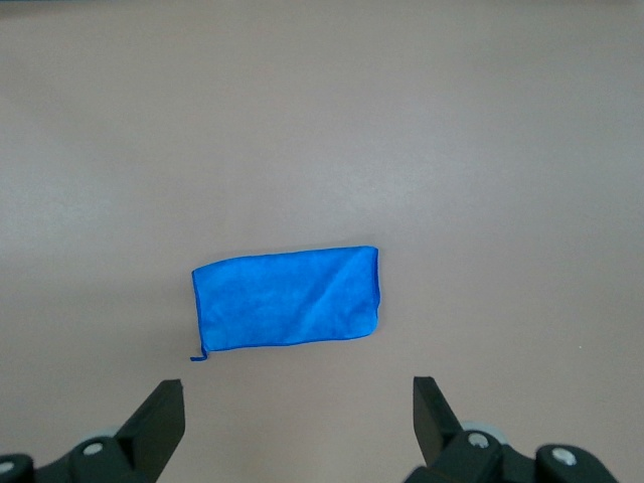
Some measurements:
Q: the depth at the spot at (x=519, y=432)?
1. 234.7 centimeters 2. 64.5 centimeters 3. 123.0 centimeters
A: 2
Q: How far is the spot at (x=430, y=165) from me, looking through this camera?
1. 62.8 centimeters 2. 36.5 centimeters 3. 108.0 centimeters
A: 1
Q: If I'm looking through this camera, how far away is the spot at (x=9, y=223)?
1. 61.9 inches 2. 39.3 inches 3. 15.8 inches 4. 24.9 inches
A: 4
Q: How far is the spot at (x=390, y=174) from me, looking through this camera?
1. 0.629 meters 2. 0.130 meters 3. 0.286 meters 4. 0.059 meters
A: 1
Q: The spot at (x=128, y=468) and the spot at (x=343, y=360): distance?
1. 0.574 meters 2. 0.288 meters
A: 1
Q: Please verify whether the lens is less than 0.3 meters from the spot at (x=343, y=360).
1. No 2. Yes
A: 1
